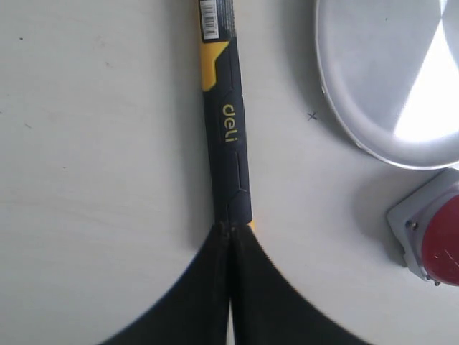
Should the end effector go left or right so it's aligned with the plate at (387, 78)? From what I can see, right.
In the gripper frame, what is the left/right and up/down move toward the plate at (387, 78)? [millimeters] Move 133 millimeters right and 28 millimeters up.
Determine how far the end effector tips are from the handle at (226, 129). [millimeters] Around 138 millimeters, I'd say.
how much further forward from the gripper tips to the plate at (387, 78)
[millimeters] Roughly 204 millimeters ahead of the tips.
